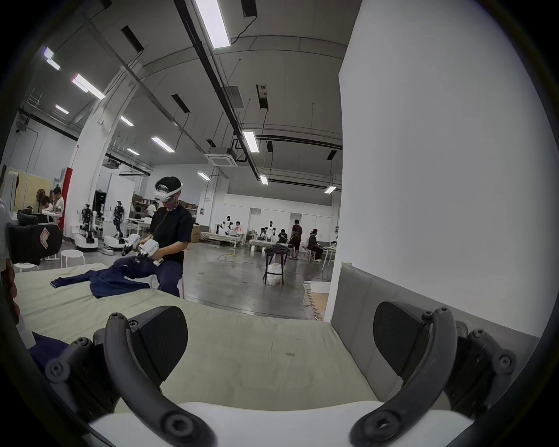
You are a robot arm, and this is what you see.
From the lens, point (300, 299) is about 240.2 cm away.
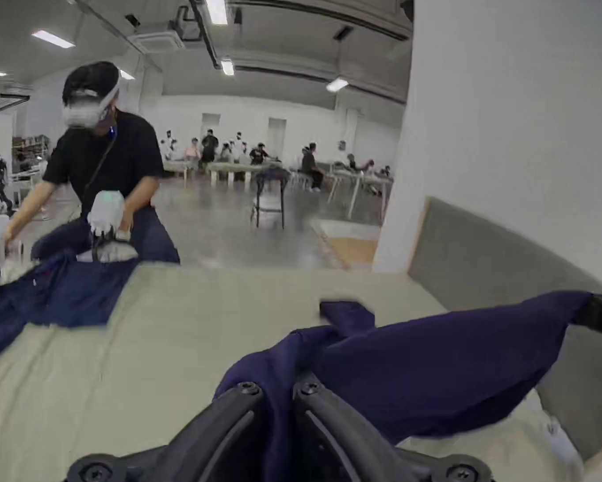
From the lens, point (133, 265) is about 77.6 cm away.
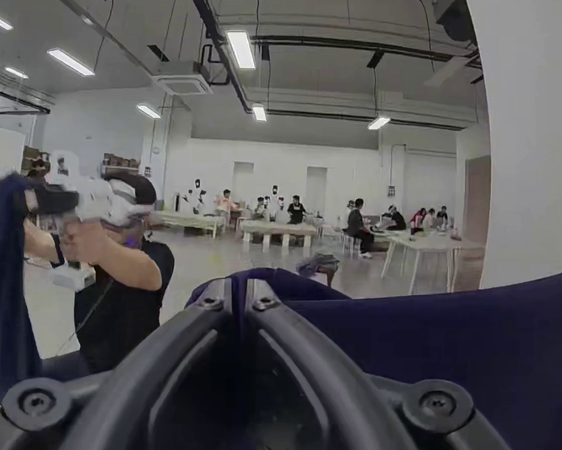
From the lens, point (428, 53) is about 369.3 cm away.
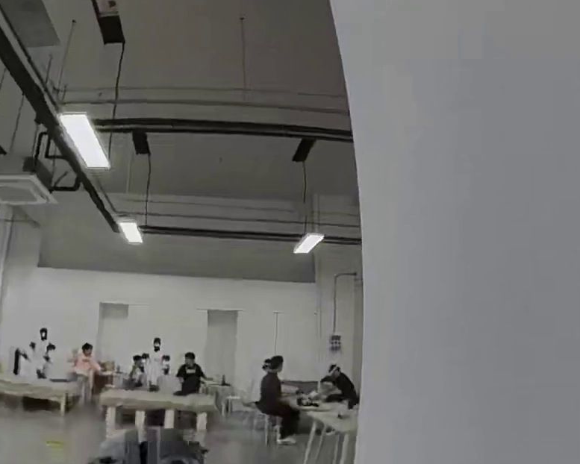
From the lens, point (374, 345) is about 106.9 cm away.
